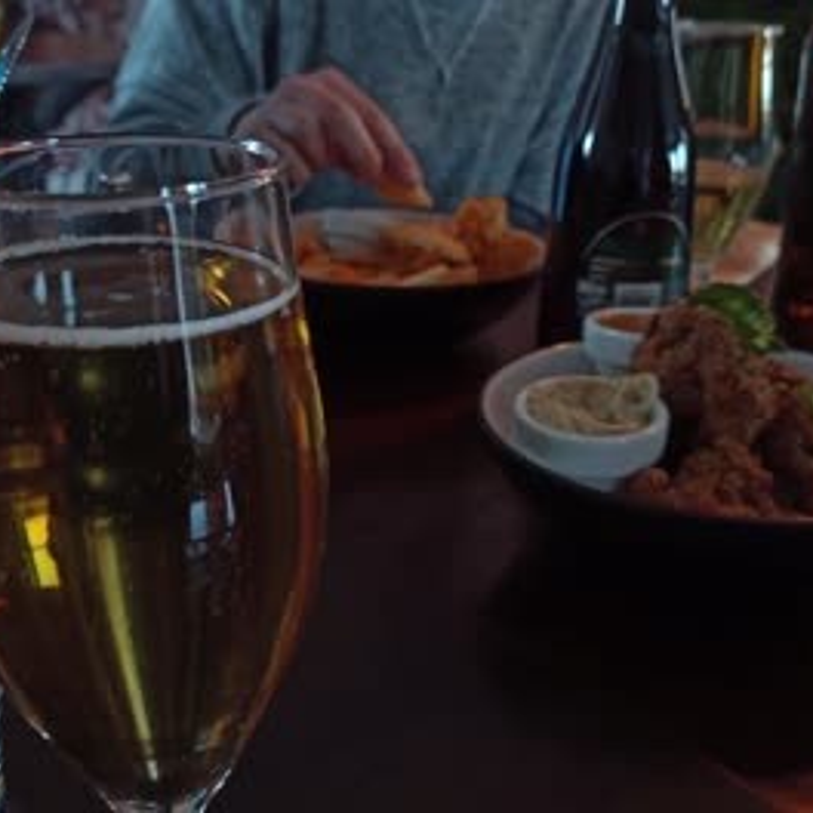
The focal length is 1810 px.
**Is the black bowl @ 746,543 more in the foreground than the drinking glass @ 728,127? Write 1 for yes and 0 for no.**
1

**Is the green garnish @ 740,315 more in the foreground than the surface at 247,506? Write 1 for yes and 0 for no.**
0

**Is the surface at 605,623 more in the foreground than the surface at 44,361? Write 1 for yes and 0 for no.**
0

